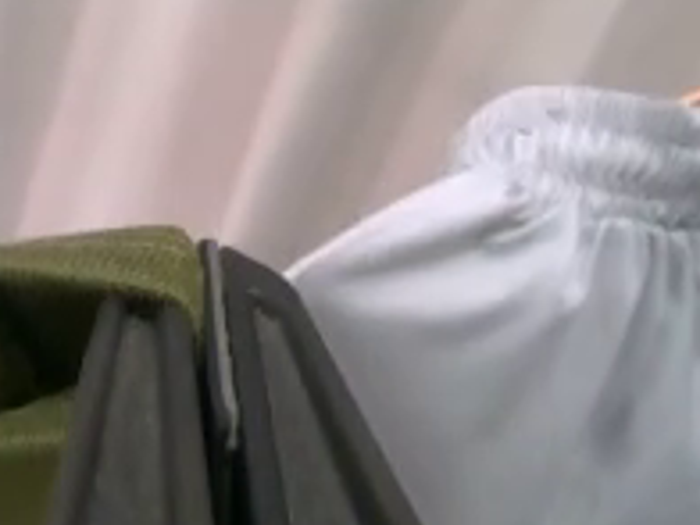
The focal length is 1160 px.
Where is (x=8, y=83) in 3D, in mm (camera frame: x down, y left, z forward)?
(-217, 405, 1347)

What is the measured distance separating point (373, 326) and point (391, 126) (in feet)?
2.770

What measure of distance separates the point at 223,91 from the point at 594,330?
909 mm

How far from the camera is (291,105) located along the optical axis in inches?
48.42

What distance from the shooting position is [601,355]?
1.366ft

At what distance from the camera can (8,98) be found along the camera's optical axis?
1355 mm

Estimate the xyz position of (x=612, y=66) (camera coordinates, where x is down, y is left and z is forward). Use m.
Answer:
(-0.172, -0.223, 1.095)

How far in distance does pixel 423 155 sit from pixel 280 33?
0.635ft

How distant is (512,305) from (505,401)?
0.127 feet

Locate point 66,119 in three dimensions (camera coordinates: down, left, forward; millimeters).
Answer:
(-173, 336, 1354)

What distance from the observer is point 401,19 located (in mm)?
1166

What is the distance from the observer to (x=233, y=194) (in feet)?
4.275

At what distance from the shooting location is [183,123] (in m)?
1.288

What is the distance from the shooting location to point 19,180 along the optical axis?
140.9 centimetres

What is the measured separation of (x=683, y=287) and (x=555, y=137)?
8.2 cm

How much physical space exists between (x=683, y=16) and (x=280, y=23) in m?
0.379

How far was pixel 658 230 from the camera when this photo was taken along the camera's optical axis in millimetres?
416

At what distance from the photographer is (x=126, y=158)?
1.334 m
